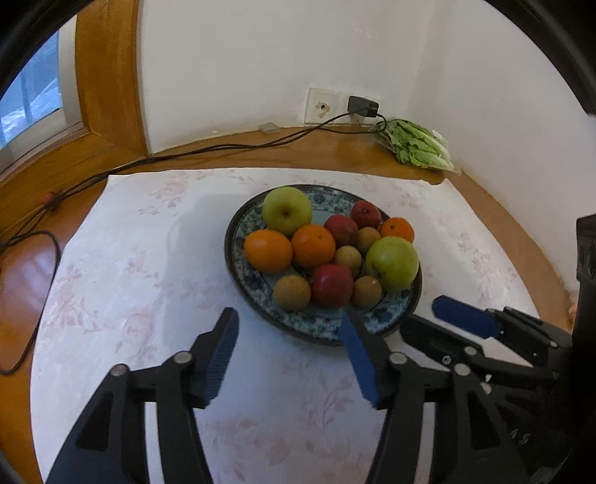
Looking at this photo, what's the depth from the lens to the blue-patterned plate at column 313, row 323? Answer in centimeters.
15.2 centimeters
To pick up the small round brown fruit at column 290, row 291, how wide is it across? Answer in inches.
1.0 inches
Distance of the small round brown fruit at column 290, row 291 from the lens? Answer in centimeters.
14.7 centimeters
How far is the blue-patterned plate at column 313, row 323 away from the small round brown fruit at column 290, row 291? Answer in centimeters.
2.9 centimeters
